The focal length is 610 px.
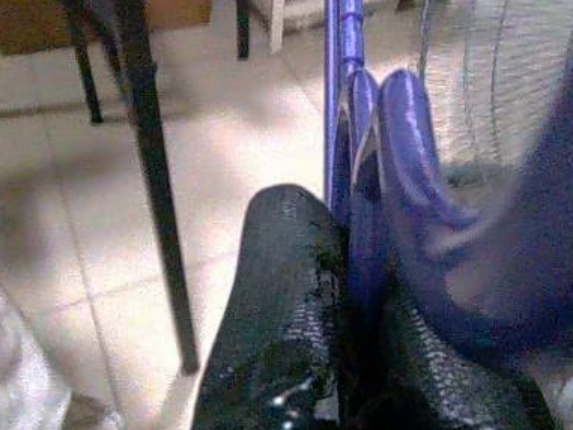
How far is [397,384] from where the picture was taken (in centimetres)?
6.4

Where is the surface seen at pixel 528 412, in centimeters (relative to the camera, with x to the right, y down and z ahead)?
(2.4, 2.0, 6.2)

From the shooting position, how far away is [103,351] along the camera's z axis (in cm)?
93.6

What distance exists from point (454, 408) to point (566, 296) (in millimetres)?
15

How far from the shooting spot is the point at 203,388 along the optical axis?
6.4 centimetres

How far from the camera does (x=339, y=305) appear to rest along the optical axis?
6.7 cm

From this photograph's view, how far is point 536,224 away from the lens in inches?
2.26

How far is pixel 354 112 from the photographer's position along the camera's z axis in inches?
3.89

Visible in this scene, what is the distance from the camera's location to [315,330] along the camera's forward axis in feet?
0.207

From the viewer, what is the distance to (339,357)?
0.208 feet

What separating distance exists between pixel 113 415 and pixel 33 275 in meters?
0.278

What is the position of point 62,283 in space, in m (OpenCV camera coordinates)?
(-0.363, 0.109, 0.998)

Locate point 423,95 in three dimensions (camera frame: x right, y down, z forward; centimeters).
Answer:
(1.7, -1.5, 7.4)

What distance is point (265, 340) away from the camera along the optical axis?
0.062 meters

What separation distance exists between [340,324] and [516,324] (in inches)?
0.71

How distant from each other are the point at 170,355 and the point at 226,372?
917 mm
